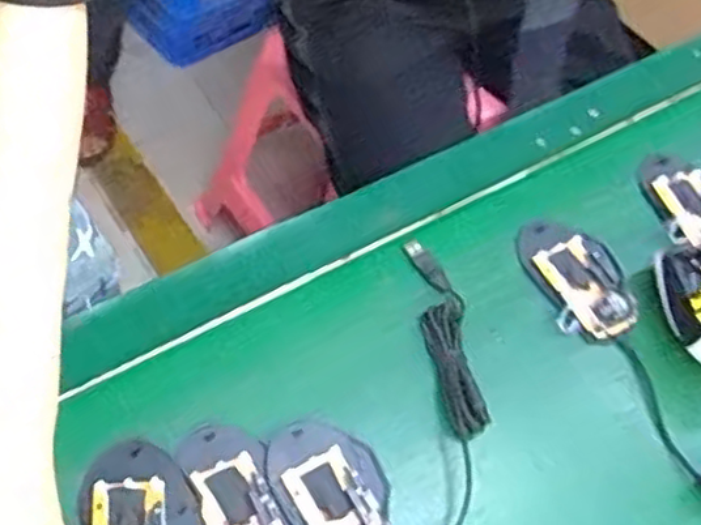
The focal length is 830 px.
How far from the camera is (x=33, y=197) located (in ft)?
1.158

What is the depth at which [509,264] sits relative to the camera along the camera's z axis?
0.677 metres

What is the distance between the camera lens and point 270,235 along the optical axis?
2.139 ft

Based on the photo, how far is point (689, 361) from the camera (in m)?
0.656

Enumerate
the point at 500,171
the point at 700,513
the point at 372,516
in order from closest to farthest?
the point at 372,516 < the point at 700,513 < the point at 500,171

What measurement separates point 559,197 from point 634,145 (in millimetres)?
96

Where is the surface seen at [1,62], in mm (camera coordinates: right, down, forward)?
(-152, -88, 347)

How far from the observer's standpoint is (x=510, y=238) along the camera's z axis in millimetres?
691

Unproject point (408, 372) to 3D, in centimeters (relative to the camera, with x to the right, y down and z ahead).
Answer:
(3.9, 8.0, 61.0)

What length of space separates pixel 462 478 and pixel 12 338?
332mm

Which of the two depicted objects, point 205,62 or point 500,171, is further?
point 205,62

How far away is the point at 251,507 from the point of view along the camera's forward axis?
0.517 metres

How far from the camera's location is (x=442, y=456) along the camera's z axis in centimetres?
57.9

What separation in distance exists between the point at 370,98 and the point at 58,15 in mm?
714

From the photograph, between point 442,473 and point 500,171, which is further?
point 500,171

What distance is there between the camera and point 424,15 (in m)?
1.067

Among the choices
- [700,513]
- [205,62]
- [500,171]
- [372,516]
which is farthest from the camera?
[205,62]

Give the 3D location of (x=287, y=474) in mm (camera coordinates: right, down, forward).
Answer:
(-42, 138, 535)

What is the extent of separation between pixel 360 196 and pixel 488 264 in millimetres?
113

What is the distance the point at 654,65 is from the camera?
841mm

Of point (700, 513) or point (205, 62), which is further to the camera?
point (205, 62)

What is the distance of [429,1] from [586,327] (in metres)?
0.555

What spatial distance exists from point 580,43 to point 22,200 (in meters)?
0.890
